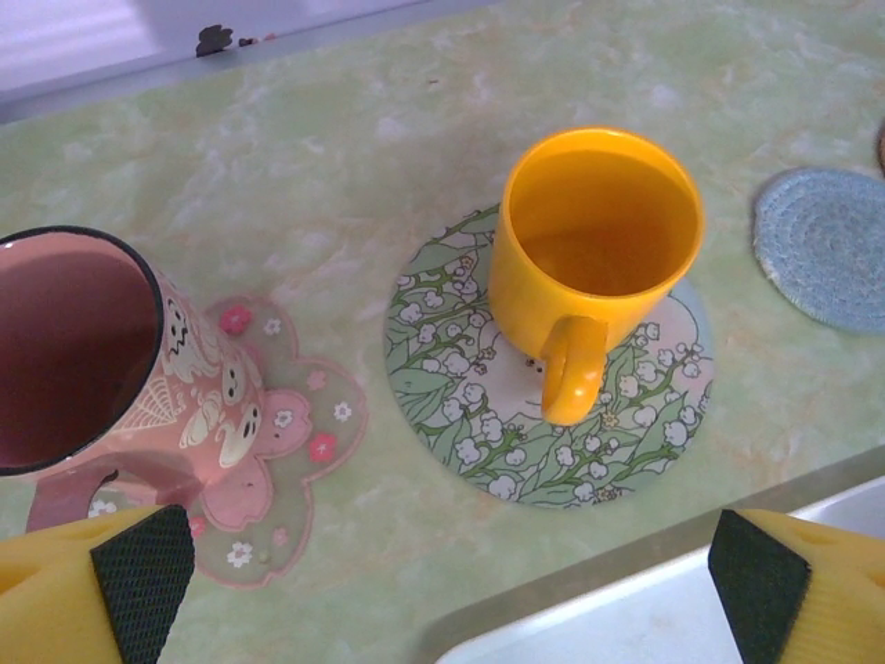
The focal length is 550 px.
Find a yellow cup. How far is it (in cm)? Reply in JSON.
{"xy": [595, 248], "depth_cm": 30.1}
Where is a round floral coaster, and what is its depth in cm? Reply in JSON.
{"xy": [472, 401], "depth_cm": 29.0}
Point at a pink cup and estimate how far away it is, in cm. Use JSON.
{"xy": [82, 361], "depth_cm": 24.9}
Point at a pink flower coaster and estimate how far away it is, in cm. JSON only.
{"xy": [297, 415], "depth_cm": 28.9}
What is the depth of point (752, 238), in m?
0.32
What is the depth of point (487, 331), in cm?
30.4
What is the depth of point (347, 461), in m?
0.28
